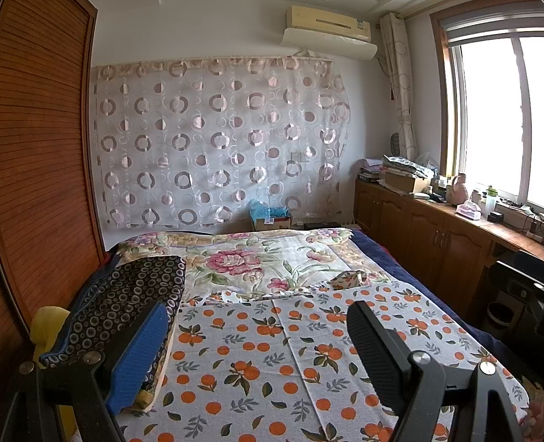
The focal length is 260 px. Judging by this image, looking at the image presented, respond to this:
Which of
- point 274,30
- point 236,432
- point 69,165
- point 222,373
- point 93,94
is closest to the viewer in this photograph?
point 236,432

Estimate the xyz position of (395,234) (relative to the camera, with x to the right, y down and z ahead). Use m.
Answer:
(0.982, 0.091, 1.894)

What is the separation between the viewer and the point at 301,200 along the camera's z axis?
2358 mm

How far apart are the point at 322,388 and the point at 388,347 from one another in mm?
291

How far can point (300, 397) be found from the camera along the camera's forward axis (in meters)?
0.285

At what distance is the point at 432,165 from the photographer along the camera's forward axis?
6.218 feet

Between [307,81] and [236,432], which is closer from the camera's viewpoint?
[236,432]

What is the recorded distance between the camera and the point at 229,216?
2.243 meters

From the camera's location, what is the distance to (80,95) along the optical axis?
0.886m

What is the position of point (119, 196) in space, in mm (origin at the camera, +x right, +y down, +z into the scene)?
(-1306, -228, 1956)

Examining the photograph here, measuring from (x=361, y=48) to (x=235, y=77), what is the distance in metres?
1.178

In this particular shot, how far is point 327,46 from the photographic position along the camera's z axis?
74.92 inches

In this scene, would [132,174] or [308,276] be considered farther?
[132,174]

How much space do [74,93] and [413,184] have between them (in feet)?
7.012

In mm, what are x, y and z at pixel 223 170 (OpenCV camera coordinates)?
(-403, -422, 2125)

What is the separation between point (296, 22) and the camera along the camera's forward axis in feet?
5.655

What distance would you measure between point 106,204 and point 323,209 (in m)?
1.980

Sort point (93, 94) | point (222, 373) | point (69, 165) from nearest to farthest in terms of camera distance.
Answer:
point (222, 373) → point (69, 165) → point (93, 94)

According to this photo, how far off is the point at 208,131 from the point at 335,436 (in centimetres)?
212.3

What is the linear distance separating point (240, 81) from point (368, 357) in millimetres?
2235

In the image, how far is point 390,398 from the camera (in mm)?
66

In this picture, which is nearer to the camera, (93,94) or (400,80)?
(93,94)

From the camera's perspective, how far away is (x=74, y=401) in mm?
41
